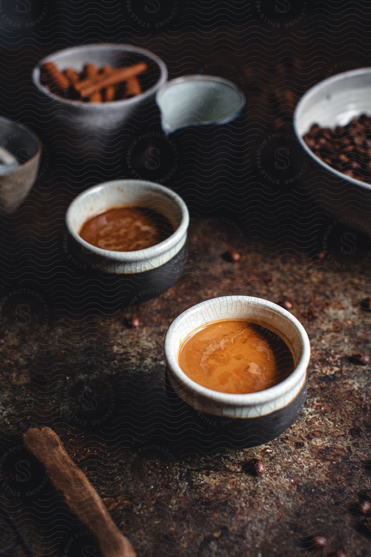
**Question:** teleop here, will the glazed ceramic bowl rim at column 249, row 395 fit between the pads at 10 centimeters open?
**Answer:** Yes

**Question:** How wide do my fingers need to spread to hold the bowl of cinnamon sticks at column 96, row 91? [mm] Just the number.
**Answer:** 110

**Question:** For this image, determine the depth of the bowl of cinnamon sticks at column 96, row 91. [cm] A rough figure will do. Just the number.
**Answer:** 62

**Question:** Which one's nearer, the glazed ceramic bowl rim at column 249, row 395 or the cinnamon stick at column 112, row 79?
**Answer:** glazed ceramic bowl rim

